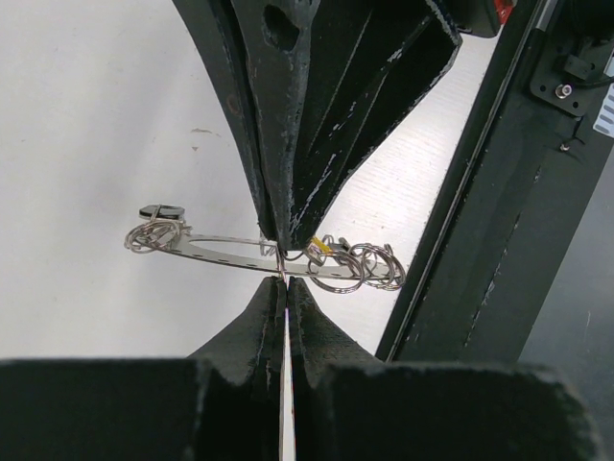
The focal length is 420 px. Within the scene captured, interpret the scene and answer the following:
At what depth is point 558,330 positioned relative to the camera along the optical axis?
1.502ft

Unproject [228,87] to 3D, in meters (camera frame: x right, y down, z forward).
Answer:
(-0.019, -0.035, 0.101)

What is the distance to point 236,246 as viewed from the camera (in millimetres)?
388

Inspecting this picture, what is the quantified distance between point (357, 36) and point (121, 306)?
1.143 feet

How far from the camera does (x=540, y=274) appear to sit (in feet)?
1.46

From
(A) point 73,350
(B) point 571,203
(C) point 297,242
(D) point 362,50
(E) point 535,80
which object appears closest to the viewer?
(D) point 362,50

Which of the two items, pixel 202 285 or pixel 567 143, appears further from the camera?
pixel 567 143

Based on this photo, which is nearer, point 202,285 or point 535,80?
point 202,285

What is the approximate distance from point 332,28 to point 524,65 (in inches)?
15.54

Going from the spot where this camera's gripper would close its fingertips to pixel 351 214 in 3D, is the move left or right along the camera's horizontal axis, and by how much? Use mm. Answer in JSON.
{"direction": "right", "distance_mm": 49}

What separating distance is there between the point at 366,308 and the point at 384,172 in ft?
0.44

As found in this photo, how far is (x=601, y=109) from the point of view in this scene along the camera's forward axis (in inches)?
17.07

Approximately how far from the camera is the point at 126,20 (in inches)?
13.78

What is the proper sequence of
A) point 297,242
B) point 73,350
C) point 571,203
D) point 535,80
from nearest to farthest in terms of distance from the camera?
point 297,242 < point 73,350 < point 535,80 < point 571,203

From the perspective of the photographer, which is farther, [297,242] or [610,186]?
[610,186]

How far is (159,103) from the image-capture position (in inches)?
14.26

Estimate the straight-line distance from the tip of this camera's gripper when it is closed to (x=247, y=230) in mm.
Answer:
245

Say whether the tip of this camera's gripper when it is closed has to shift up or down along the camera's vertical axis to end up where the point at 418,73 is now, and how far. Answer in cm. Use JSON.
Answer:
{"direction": "up", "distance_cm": 6.5}

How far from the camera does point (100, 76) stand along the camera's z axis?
35.2 cm

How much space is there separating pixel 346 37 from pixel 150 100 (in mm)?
303

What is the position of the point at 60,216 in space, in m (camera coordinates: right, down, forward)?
(-0.218, -0.012, 0.359)

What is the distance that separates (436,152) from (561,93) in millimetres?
138

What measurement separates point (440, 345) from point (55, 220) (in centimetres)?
39.1

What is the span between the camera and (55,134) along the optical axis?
351mm

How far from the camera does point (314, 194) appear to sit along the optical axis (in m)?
0.13

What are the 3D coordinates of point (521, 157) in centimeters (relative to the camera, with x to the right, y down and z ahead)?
(21.6, -7.3, 42.6)

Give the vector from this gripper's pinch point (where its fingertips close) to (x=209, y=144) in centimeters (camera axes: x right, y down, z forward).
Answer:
(-8.1, -9.7, 22.4)
